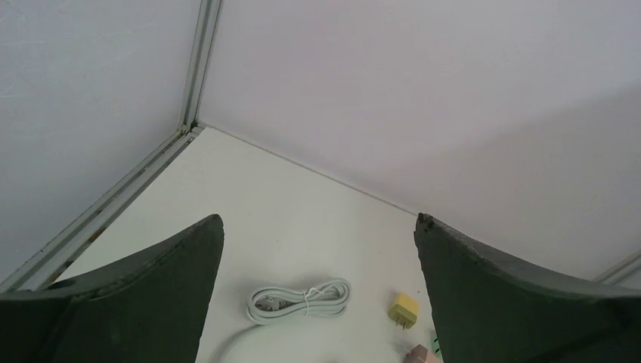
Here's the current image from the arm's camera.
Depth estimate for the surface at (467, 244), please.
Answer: about 4 in
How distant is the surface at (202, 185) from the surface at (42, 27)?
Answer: about 13 in
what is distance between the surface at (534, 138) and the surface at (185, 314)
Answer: about 31 in
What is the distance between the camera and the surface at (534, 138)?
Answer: about 28 in
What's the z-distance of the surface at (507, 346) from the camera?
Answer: about 3 in
